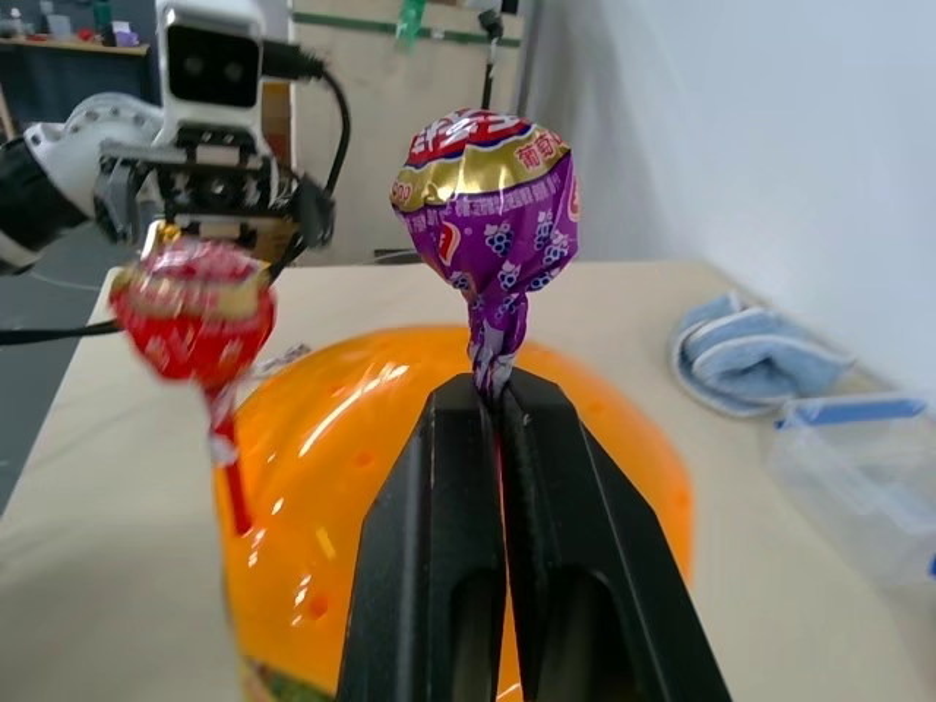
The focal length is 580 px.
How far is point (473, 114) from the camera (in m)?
0.098
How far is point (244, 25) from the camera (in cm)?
24.6
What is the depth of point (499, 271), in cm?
8.8
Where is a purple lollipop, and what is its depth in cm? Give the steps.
Location: (486, 199)
Edge pixels: (437, 274), (578, 209)
Size in the image = √((578 − 437)² + (274 − 209)²) = 155 px
Real size ≈ 2.5 cm
Distance from the camera = focal length × real size ÷ size in the image = 580 × 2.5 ÷ 155 = 9.4 cm
